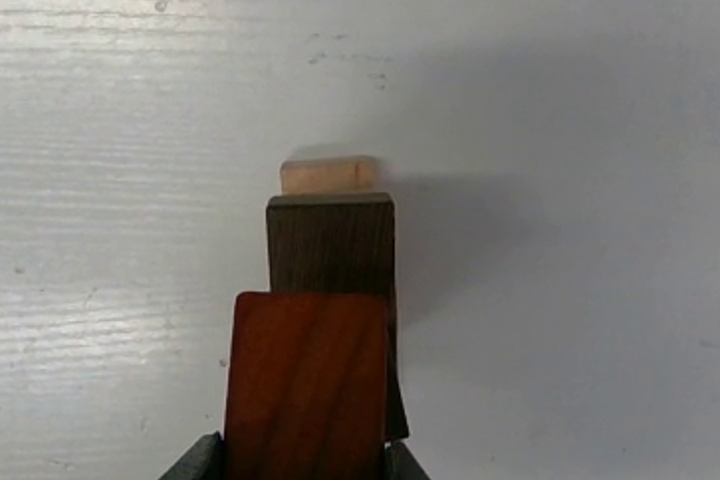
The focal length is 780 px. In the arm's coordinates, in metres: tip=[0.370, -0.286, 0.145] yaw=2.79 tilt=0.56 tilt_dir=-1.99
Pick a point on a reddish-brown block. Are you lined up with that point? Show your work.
Reddish-brown block: pixel (308, 397)
Going straight down, the gripper lands at: (303, 448)
Offset right in the picture ≈ 0.001 m
Offset up in the picture ≈ 0.011 m
Picture right, in the arm's axes = (cos(yaw), sin(yaw)) = (cos(2.79), sin(2.79)) = (-0.939, 0.344)
Picture up, in the arm's axes = (-sin(yaw), cos(yaw)) = (-0.344, -0.939)
Move = offset right * picture right + offset up * picture up = 0.001 * (-0.939, 0.344) + 0.011 * (-0.344, -0.939) = (-0.005, -0.010) m
Goal = tip + move = (0.370, -0.286) + (-0.005, -0.010) = (0.365, -0.296) m
Distance to move = sqrt((-0.005)^2 + (-0.010)^2) = 0.011 m
Lined up (within 0.02 m)? 0.011 < 0.02, so yes
